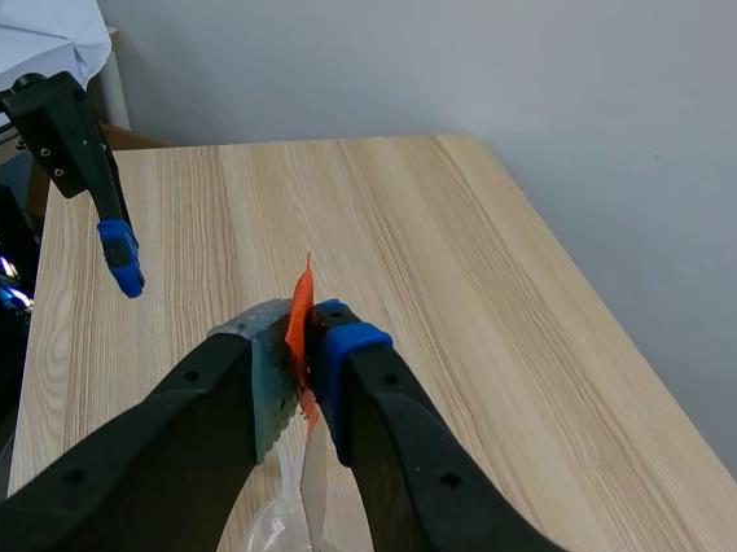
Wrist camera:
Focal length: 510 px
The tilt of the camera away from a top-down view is 43 degrees.
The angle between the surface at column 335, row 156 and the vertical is 90 degrees.
